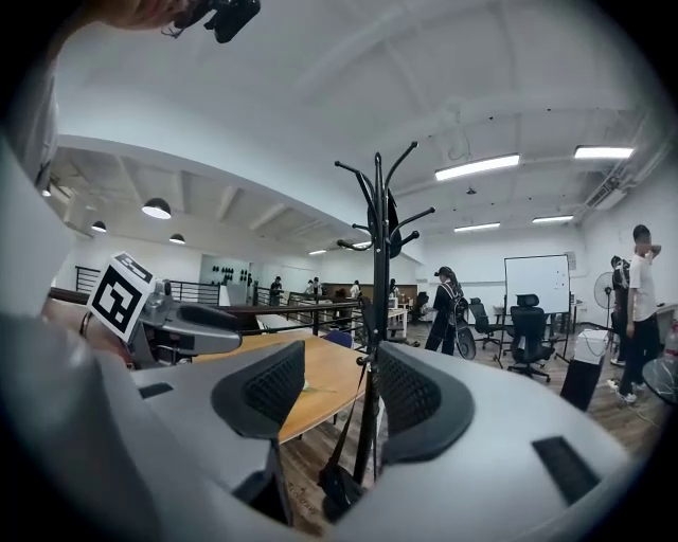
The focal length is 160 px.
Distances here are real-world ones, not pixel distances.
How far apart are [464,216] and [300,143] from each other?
472.6 cm

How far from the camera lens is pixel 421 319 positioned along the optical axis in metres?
5.021

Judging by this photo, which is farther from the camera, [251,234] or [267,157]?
[251,234]

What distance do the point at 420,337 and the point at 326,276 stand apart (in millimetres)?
3779

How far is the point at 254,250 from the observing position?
576.1cm

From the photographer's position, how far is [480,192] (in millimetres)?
2806

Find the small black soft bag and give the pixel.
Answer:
(336,489)

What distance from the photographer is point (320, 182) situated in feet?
6.410

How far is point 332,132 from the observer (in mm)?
2087

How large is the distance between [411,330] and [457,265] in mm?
2596

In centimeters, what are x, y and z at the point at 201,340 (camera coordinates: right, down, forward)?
(-15.3, 8.0, 13.6)

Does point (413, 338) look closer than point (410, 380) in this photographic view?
No

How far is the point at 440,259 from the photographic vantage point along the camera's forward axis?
484.9 centimetres

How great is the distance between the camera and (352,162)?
8.340 ft

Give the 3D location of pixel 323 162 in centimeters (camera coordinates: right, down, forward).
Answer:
(-23.4, -151.1, 203.1)

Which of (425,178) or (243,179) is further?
(425,178)

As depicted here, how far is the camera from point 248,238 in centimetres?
562.2

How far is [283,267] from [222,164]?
4956mm
